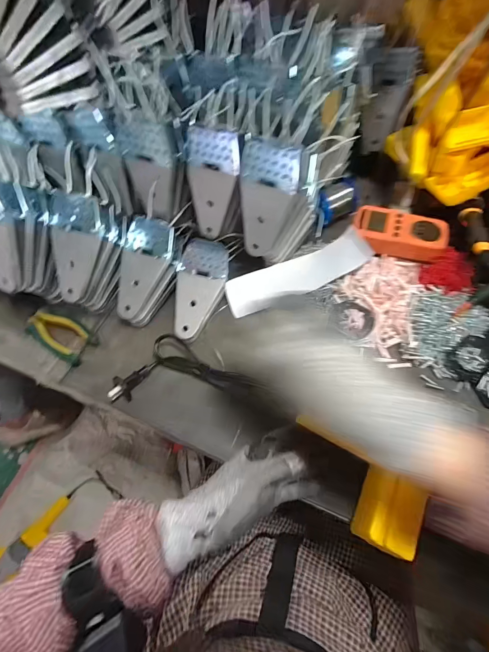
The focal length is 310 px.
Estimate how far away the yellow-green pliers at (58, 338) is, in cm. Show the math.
Edge pixels: (29, 317), (81, 357)
Actual size parallel to the image plane ≈ 9.3 cm
Size in pixels = √((81 - 29)² + (357 - 317)²) = 66 px
Depth = focal length × actual size / size in pixels = 310 × 9.3 / 66 = 43.7 cm
